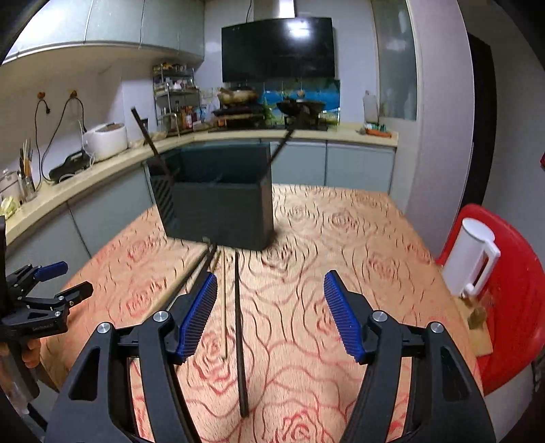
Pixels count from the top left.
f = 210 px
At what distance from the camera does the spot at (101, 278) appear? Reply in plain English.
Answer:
In camera coordinates, the spot at (101, 278) has a depth of 0.272 meters.
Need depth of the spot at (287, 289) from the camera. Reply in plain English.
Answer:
The estimated depth of the spot at (287, 289) from the camera is 0.267 meters.
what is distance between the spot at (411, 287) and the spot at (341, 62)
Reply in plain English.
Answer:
Going straight from the spot at (411, 287) to the spot at (341, 62) covers 1.608 meters.
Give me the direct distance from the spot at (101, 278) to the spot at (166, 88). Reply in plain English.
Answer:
The direct distance between the spot at (101, 278) and the spot at (166, 88) works out to 1.414 meters.
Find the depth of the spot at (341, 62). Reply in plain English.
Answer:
In this image, the depth of the spot at (341, 62) is roughly 1.147 meters.
